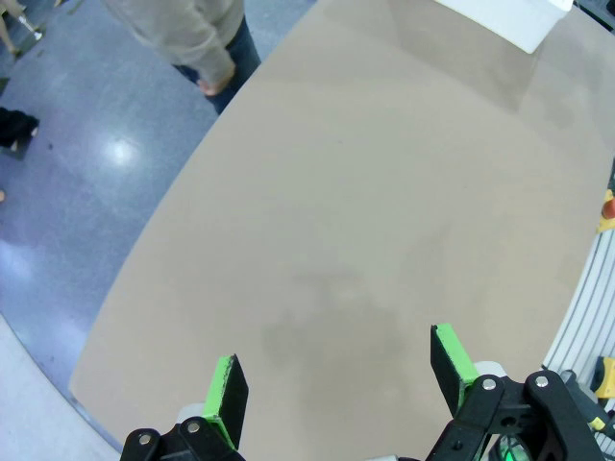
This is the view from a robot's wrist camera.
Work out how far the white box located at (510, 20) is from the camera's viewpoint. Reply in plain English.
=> Relative to the camera, the white box located at (510, 20) sits at a depth of 17.2 inches.
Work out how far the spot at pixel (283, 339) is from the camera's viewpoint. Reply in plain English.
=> Relative to the camera, the spot at pixel (283, 339) sits at a depth of 17.4 inches.
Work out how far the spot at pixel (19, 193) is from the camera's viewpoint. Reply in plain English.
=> Relative to the camera, the spot at pixel (19, 193) sits at a depth of 58.3 inches.
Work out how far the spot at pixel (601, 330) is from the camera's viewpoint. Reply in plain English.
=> Relative to the camera, the spot at pixel (601, 330) sits at a depth of 20.6 inches.
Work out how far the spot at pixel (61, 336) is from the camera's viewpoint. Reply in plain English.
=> Relative to the camera, the spot at pixel (61, 336) sits at a depth of 52.8 inches.
